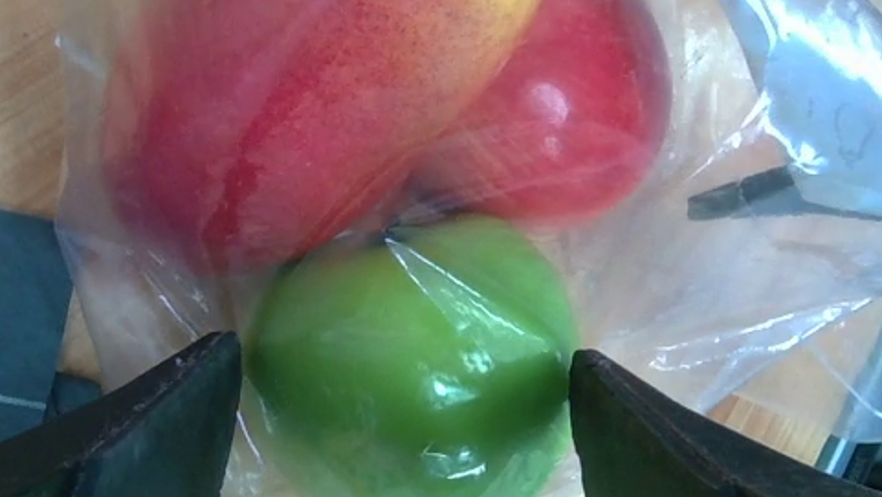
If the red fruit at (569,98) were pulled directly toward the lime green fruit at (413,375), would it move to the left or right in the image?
Left
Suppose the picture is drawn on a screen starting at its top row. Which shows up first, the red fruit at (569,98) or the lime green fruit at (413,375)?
The red fruit
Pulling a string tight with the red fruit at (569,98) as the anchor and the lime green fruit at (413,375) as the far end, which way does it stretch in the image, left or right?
Left
